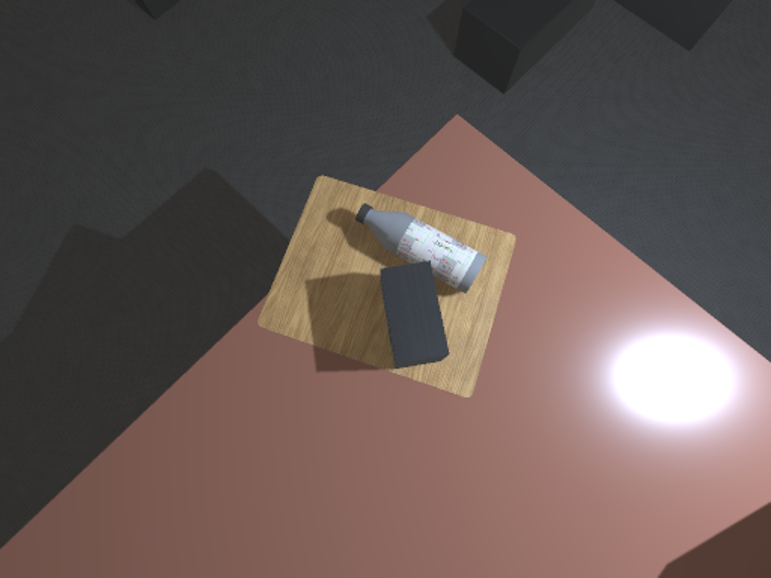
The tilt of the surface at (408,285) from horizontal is 0°.
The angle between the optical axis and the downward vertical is 15°.
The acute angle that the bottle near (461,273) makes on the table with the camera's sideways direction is 31°.
